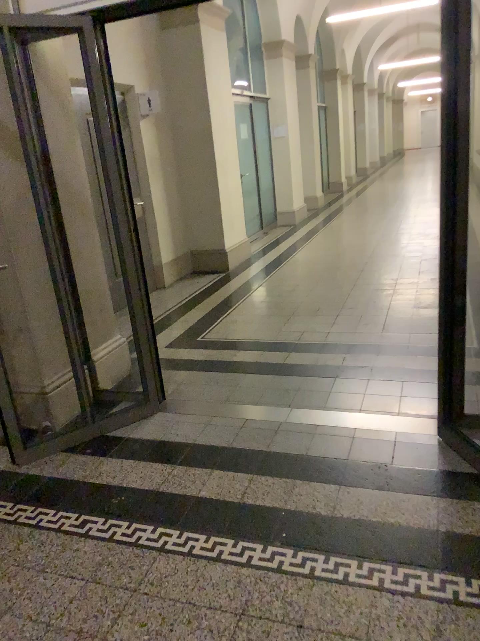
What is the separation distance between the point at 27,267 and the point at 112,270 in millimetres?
728

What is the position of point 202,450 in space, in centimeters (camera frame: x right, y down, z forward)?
(-18, 70, 270)

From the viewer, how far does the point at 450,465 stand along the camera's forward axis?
2.37 metres

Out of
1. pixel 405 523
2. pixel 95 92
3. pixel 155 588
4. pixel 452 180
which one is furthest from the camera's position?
pixel 95 92

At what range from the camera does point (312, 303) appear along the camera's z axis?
482cm

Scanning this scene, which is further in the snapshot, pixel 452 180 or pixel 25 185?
pixel 25 185

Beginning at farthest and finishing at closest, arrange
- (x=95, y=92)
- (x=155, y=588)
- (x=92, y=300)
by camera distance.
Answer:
(x=92, y=300), (x=95, y=92), (x=155, y=588)

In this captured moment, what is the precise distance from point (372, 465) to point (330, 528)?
0.46 metres

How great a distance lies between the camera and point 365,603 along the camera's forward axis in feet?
5.69

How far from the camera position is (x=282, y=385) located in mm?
3346

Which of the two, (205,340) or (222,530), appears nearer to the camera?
(222,530)

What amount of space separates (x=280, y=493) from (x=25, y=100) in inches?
90.7

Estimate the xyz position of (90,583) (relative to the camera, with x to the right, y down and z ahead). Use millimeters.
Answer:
(-542, 980, 1938)

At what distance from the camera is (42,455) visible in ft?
9.06

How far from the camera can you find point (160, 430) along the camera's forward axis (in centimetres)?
295

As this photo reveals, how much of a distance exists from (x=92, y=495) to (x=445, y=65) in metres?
2.40

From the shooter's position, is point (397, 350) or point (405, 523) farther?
point (397, 350)

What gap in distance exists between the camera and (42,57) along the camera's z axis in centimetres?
307

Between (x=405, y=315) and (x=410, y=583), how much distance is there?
268 cm

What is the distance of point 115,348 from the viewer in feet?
11.9

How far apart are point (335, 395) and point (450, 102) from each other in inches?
66.0

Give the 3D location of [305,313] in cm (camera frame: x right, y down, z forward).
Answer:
(57, 0, 460)

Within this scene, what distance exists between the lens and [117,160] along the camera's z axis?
109 inches
